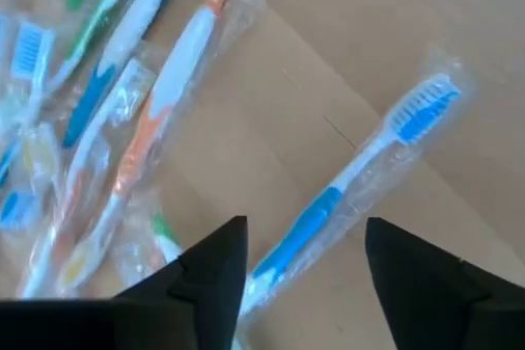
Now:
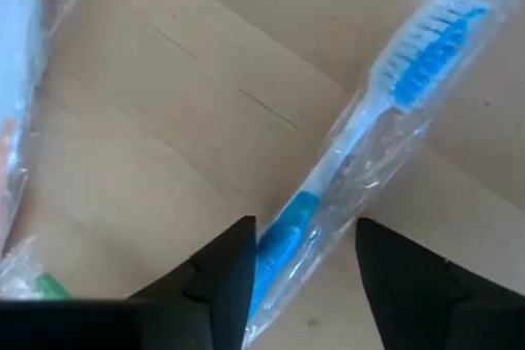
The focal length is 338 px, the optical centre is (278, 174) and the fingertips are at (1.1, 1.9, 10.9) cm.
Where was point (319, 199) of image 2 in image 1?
[342, 194]
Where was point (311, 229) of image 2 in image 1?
[335, 212]
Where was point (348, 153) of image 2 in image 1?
[364, 166]
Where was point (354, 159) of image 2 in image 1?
[369, 170]
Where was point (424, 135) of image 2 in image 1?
[418, 161]
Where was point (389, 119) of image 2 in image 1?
[394, 147]
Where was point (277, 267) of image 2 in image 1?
[308, 235]
